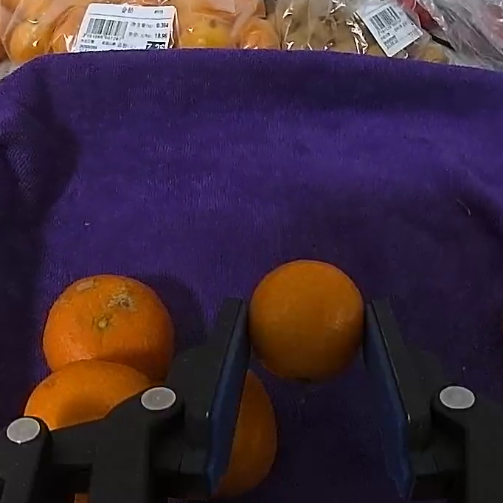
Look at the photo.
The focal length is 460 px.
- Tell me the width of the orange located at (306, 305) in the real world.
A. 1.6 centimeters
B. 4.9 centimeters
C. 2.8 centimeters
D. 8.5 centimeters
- C. 2.8 centimeters
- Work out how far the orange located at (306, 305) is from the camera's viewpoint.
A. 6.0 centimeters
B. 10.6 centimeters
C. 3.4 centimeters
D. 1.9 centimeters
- B. 10.6 centimeters
